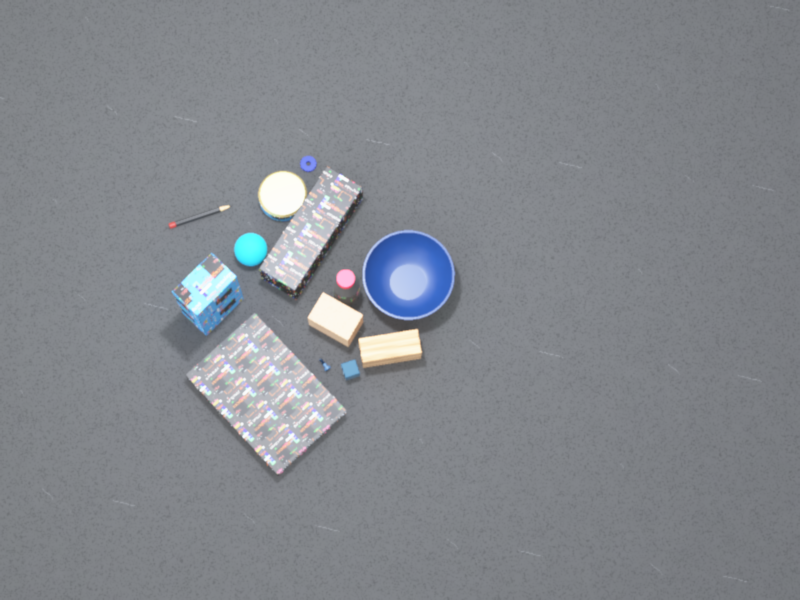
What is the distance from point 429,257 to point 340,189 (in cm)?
19.6

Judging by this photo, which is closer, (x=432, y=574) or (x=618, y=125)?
(x=432, y=574)

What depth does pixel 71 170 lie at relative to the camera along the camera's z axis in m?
3.092

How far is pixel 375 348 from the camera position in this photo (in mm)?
2972

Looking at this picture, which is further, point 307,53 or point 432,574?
point 307,53

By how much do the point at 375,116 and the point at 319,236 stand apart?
0.270 m

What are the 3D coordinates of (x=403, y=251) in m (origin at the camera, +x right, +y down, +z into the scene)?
(0.006, -0.085, 3.049)

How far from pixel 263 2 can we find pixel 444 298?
654mm

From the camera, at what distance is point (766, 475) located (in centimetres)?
298.0

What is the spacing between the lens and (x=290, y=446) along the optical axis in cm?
295.6

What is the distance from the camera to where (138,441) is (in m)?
2.981

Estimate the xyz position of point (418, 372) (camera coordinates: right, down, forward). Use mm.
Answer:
(32, 126, 3015)

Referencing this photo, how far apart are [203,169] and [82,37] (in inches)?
13.23

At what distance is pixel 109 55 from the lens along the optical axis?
3.142 m

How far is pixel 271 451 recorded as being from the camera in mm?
2954

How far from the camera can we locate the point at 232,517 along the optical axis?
9.690 ft
